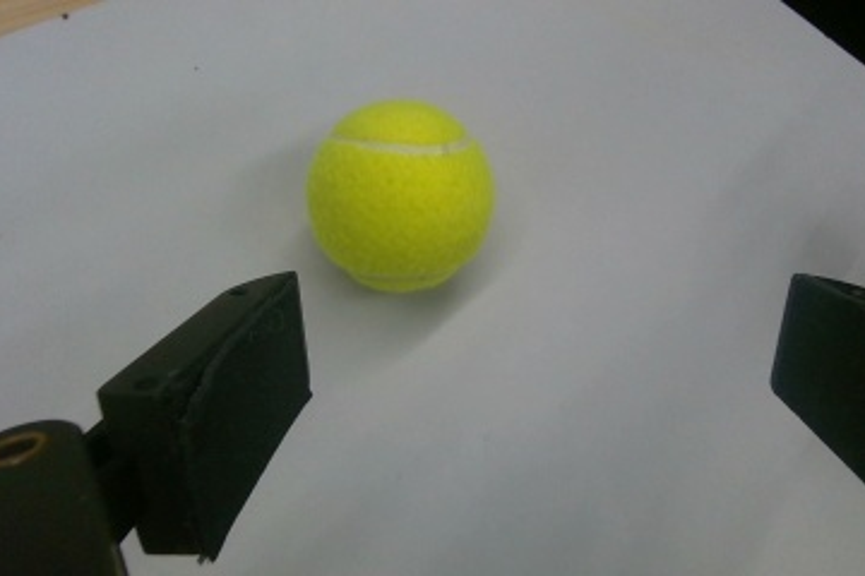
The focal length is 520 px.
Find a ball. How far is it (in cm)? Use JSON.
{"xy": [400, 195], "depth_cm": 15.8}
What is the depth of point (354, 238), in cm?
16.5
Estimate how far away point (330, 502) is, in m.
0.173
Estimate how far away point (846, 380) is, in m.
0.082
